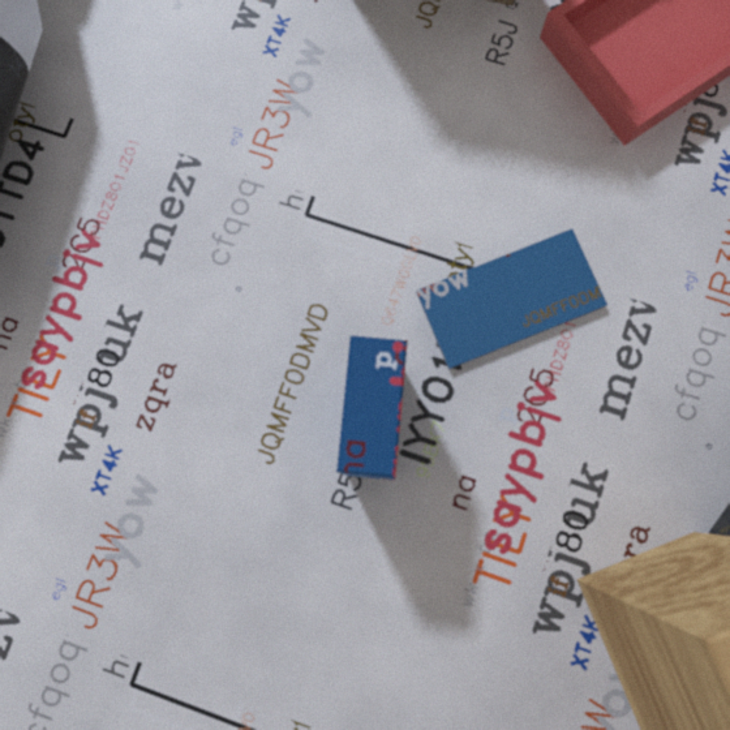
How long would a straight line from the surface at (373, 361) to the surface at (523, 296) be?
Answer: 0.084 meters
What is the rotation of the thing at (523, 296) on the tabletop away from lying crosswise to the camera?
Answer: 22 deg
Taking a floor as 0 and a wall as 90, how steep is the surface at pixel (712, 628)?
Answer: 89 deg
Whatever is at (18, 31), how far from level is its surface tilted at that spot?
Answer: 83 deg
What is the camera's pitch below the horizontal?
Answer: 81 deg
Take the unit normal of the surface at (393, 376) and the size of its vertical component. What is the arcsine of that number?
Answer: 90 deg
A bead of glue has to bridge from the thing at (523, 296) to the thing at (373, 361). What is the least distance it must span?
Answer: 0.015 meters
